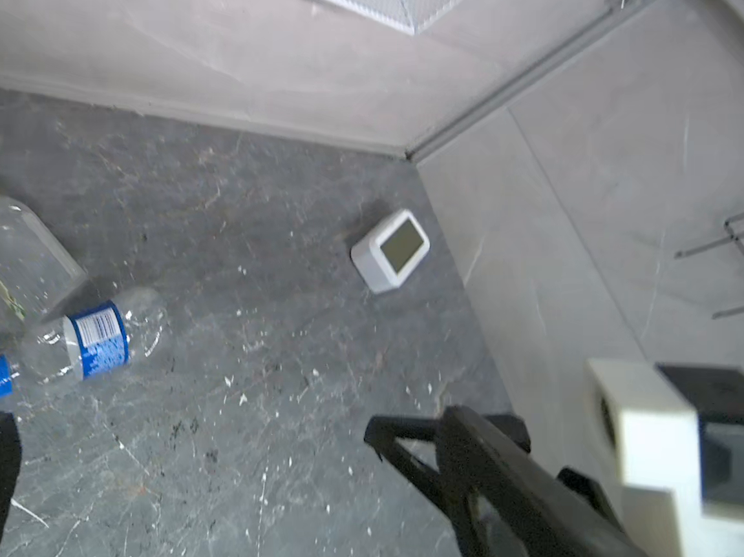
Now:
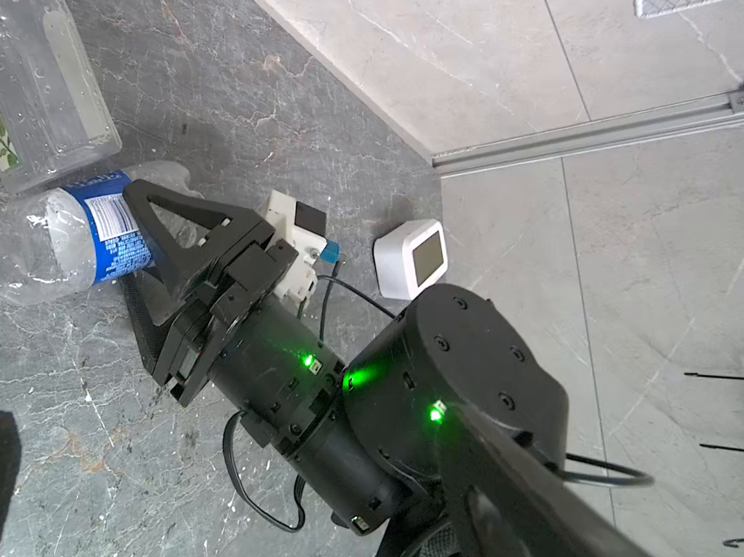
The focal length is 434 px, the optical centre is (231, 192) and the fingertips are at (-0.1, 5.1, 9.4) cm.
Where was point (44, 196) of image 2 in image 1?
[47, 326]
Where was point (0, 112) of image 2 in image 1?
[8, 289]
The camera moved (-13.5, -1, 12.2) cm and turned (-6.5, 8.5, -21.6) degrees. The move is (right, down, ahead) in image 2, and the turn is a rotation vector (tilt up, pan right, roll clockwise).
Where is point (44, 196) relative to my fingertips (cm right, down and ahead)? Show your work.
In image 1: (47, 326)
Lens distortion: small
With the camera's turn undone = (47, 326) rotated by (6.5, -8.5, 21.6) degrees = (-60, 190)
Disparity in x = -60 - 44 = -104 px
Pixels from centre = -60 - 231 = -291 px
Depth = (focal length × move right - pixels from centre × move ahead) / disparity = (434 × (-13.5) - (-291) × 12.2) / (-104) = (-5859 - (-3550.2)) / (-104) = -2308.8 / (-104) = 22.2 cm
Right of the camera = (x - centre x) × depth / focal length = (44 - 231) × 22.2 / 434 = -9.6 cm
Down from the camera = (y - centre y) × depth / focal length = (196 - 192) × 22.2 / 434 = 0.2 cm
Offset = (right, down, depth) - fingertips = (-9.6, 0.2, 22.2) - (-0.1, 5.1, 9.4) = (-9.5, -4.9, 12.8) cm
Is that point where the fingertips would close? no
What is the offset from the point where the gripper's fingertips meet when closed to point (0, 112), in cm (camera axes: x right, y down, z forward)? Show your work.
In image 1: (8, 289)
Lens distortion: small
With the camera's turn undone = (8, 289) rotated by (6.5, -8.5, 21.6) degrees = (-90, 138)
Disparity in x = -90 - 0 = -90 px
Pixels from centre = -90 - 231 = -321 px
Depth = (focal length × move right - pixels from centre × move ahead) / disparity = (434 × (-13.5) - (-321) × 12.2) / (-90) = (-5859 - (-3916.2)) / (-90) = -1942.8 / (-90) = 21.6 cm
Right of the camera ≈ -11.5 cm
Down from the camera ≈ -3.7 cm
Offset = (right, down, depth) - fingertips = (-11.5, -3.7, 21.6) - (-0.1, 5.1, 9.4) = (-11.4, -8.8, 12.2) cm
Is that point where the fingertips would close? no
